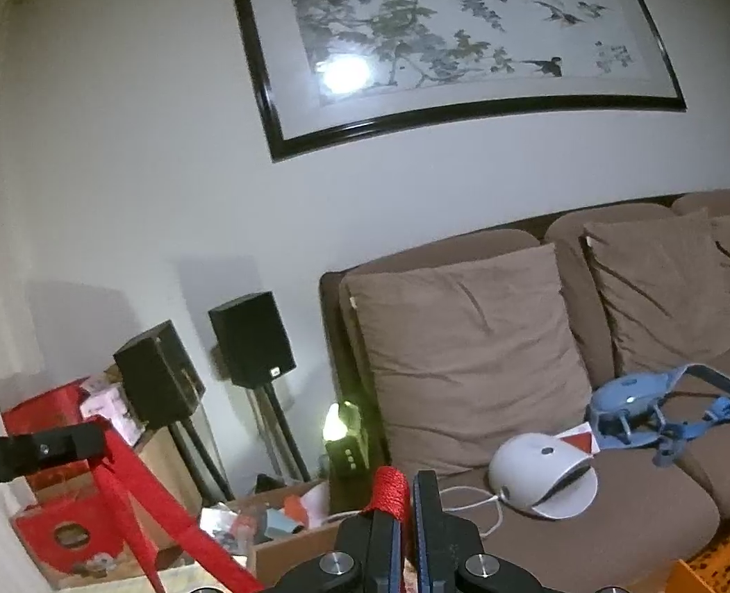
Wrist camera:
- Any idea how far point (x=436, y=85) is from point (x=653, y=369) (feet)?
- 3.6 ft.
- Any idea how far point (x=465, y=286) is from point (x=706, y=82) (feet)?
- 5.8 ft.
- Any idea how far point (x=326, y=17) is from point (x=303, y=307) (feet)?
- 3.2 ft.
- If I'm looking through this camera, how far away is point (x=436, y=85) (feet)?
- 4.2 ft.
